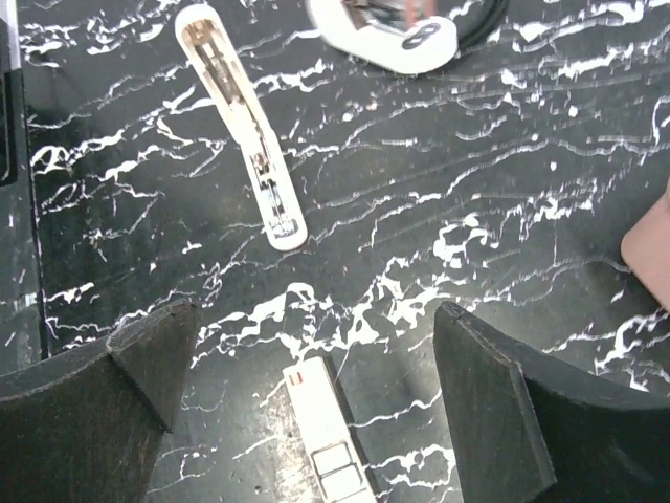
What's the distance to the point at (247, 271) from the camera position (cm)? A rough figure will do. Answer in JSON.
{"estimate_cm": 35}
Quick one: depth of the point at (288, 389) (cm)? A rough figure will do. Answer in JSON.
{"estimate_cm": 30}
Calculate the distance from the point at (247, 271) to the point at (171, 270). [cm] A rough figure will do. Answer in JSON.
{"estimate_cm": 6}
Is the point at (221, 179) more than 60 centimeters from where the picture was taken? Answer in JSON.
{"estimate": false}
